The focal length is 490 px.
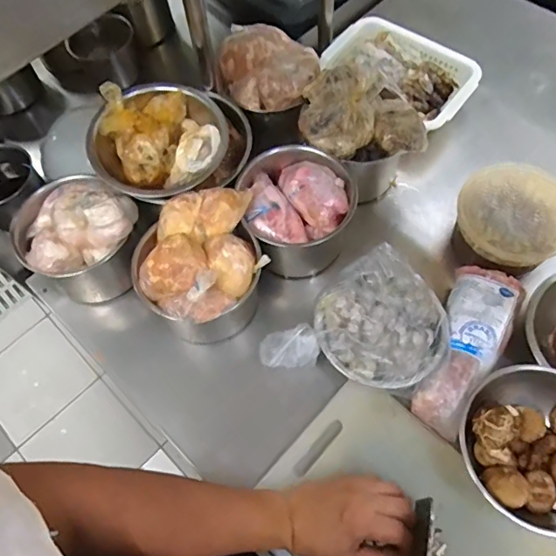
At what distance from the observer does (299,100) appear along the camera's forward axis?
70.4 centimetres

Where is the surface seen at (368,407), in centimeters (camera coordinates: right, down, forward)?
(11.1, 15.9, 60.4)

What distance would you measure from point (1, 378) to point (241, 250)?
52.10 inches

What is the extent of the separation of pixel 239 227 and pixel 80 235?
197 mm

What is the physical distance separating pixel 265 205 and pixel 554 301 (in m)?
0.393

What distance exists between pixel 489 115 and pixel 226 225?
504mm

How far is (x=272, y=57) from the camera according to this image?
722mm

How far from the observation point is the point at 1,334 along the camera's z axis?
1.649 m

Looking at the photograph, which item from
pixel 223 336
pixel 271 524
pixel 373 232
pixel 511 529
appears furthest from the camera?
pixel 373 232

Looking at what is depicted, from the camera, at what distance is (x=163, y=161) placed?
622 millimetres

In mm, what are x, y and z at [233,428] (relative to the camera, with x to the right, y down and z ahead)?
(-55, 189, 619)

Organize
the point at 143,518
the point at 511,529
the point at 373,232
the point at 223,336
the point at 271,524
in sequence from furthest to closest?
1. the point at 373,232
2. the point at 223,336
3. the point at 511,529
4. the point at 271,524
5. the point at 143,518

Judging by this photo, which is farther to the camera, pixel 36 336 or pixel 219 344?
pixel 36 336

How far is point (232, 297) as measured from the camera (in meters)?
0.572

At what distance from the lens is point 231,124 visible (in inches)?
27.60

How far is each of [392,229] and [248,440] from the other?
0.373 m

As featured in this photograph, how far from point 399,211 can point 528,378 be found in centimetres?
30.8

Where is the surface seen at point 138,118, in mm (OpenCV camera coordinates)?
(-167, -191, 592)

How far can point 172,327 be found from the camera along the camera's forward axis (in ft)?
2.140

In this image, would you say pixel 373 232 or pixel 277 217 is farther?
pixel 373 232

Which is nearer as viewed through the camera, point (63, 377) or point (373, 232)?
point (373, 232)

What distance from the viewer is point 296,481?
57.5cm

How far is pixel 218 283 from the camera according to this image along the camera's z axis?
21.98 inches
